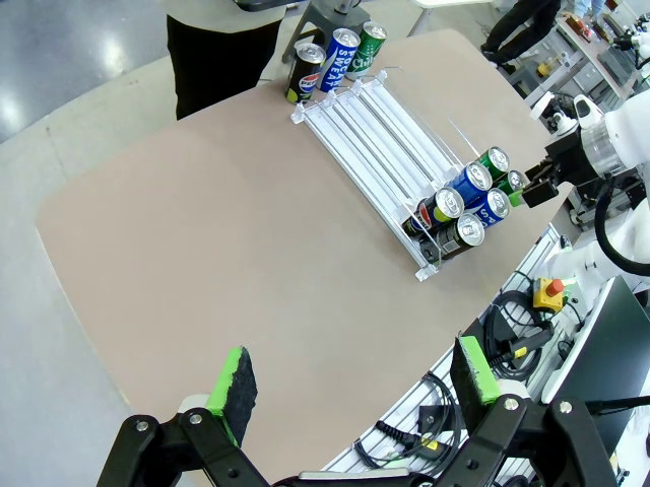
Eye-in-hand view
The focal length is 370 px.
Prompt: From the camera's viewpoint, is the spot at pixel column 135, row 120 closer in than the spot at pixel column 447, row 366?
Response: no

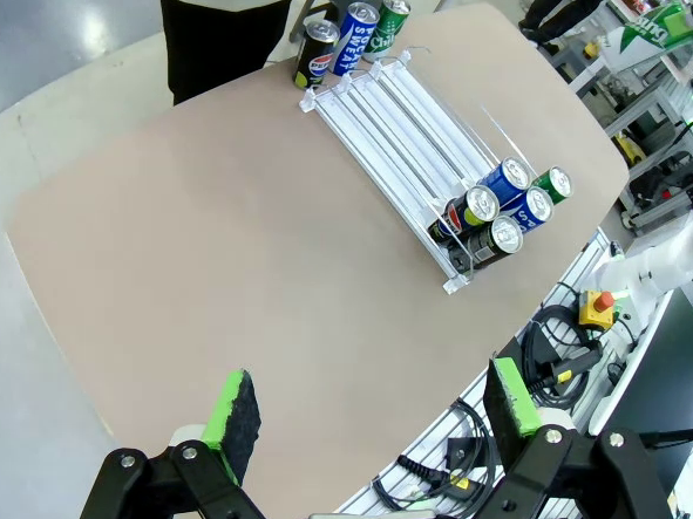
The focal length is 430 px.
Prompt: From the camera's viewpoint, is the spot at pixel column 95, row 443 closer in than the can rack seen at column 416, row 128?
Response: no

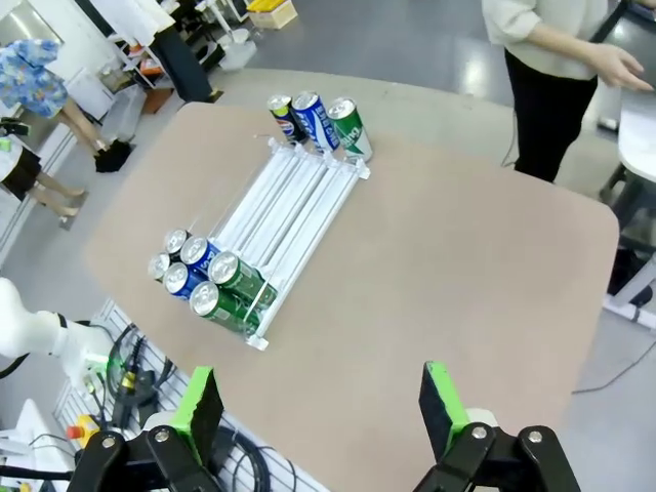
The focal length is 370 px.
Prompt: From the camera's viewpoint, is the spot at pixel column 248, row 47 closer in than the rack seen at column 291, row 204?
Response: no

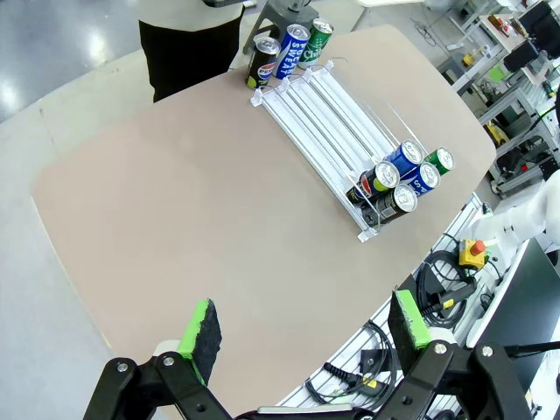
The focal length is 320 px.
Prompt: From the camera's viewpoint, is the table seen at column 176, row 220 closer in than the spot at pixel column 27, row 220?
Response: yes

